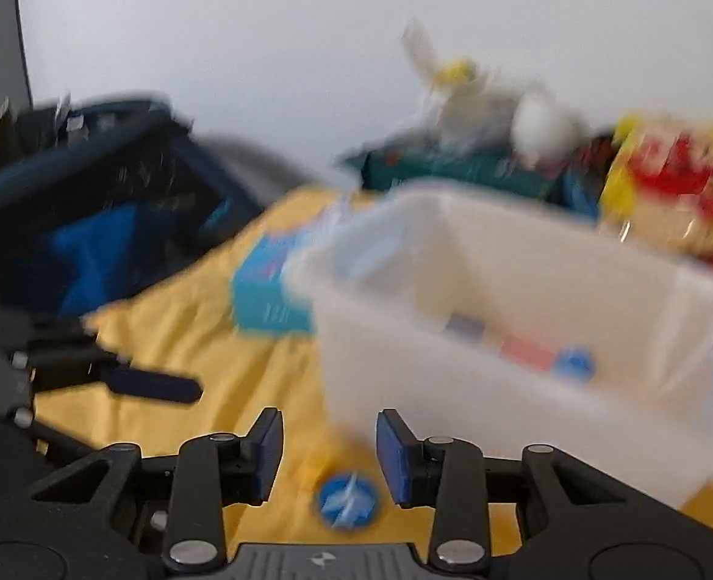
distance between the bin @ 537,324 and the disc @ 346,501	20.0 centimeters
depth at the disc @ 346,501	26.2 centimeters
pixel 505,417-pixel 432,286 closer to camera	Pixel 505,417
